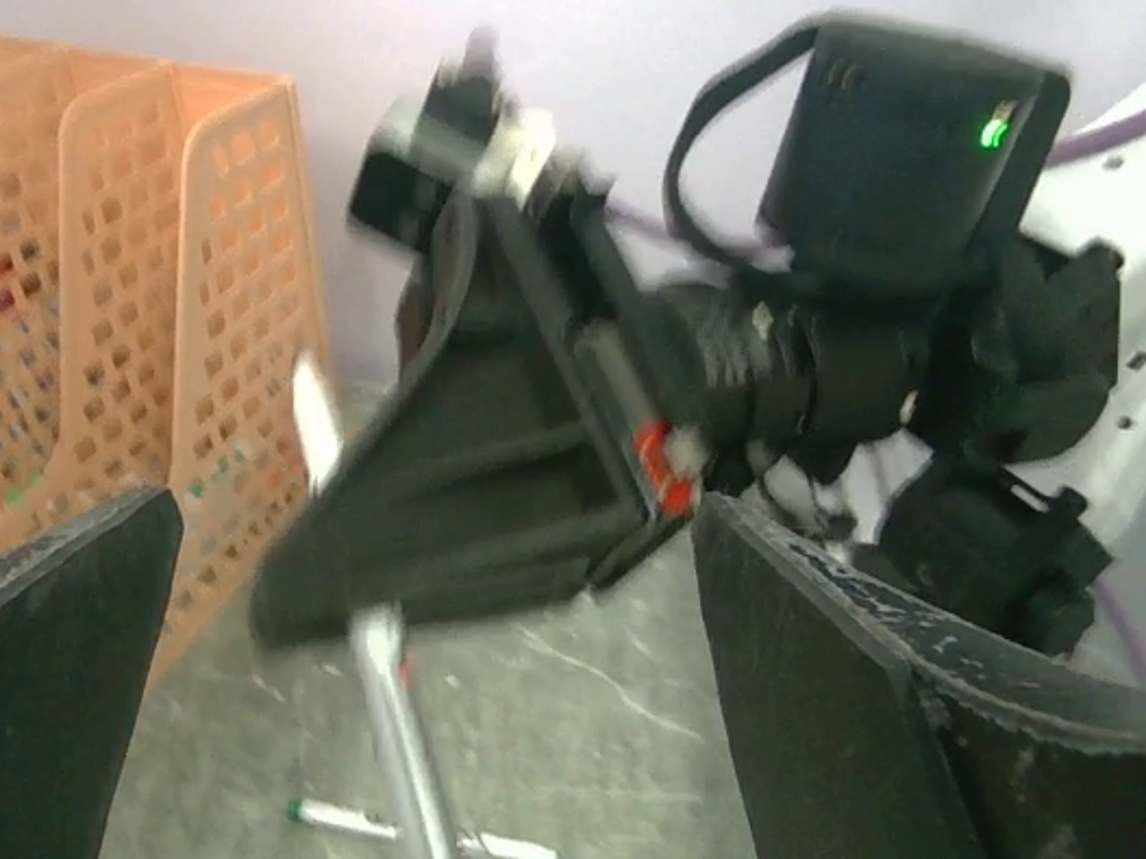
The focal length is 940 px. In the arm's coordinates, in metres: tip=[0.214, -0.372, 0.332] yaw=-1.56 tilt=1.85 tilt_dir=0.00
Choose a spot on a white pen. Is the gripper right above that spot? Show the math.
White pen: at (309, 814)
Where the gripper would land: below the picture
Offset right in the picture ≈ -0.084 m
Offset up in the picture ≈ 0.140 m
Picture right, in the arm's axes = (cos(yaw), sin(yaw)) = (cos(-1.56), sin(-1.56)) = (0.011, -1.000)
Picture up, in the arm's axes = (-sin(yaw), cos(yaw)) = (1.000, 0.011)
Move = offset right · picture right + offset up · picture up = -0.084 · (0.011, -1.000) + 0.140 · (1.000, 0.011) = (0.139, 0.086) m
Target = tip + move = (0.214, -0.372) + (0.139, 0.086) = (0.353, -0.286) m
Length of the move = √(0.139² + 0.086²) = 0.163 m
Lined up (within 0.02 m)? 0.163 ≥ 0.02, so no
